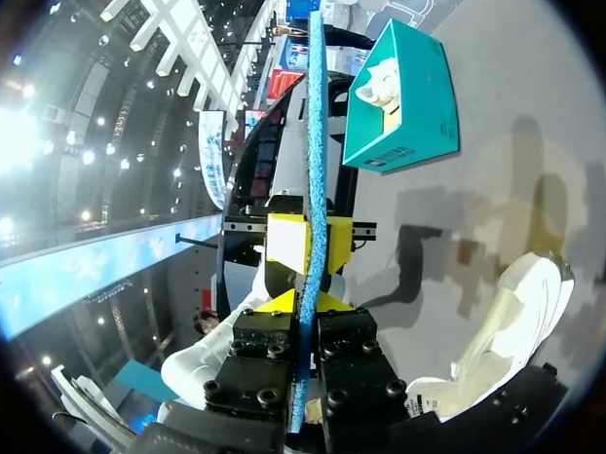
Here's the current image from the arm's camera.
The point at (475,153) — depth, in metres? 0.242 m
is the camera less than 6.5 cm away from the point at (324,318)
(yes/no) no
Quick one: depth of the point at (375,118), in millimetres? 617 mm
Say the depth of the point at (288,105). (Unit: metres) 2.431 m
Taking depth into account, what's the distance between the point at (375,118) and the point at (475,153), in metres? 0.456 m
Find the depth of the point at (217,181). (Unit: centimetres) 565.7 cm
